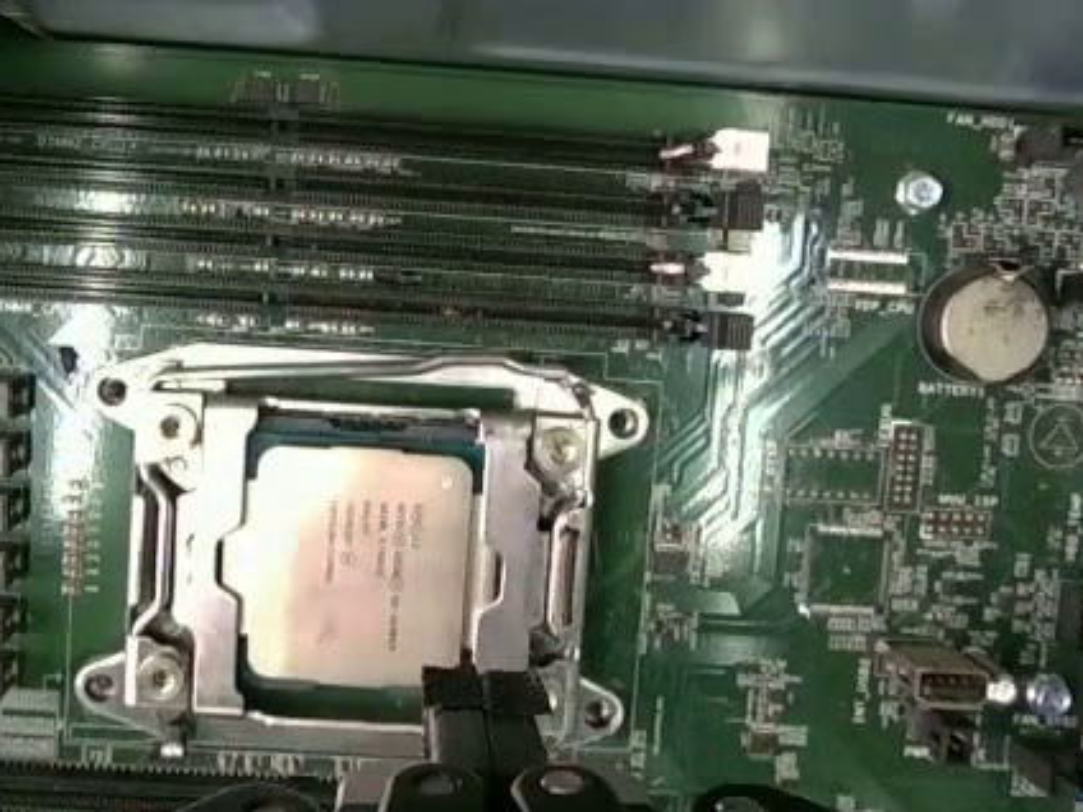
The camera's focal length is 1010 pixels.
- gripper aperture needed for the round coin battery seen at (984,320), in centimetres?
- ~2.3 cm
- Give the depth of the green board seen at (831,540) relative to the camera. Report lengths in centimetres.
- ~19.1 cm
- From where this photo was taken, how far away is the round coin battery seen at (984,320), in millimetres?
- ~183 mm
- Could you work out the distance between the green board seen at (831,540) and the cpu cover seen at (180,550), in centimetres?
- ~12.2 cm
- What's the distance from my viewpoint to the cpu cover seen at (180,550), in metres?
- ~0.181 m
